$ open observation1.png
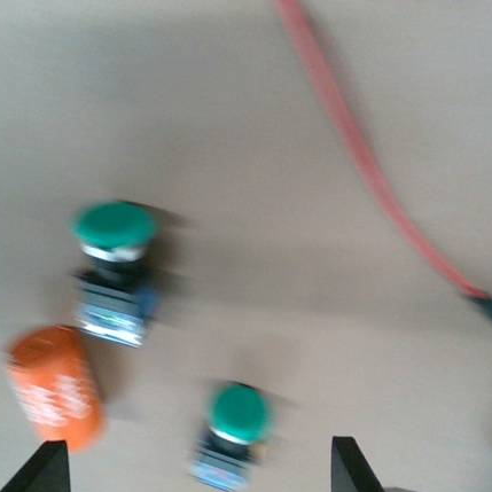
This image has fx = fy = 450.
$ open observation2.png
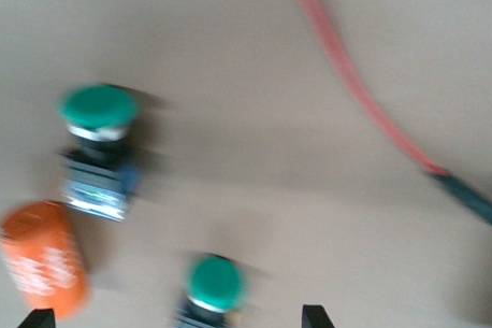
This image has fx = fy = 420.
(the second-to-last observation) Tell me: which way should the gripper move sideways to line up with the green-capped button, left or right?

Left.

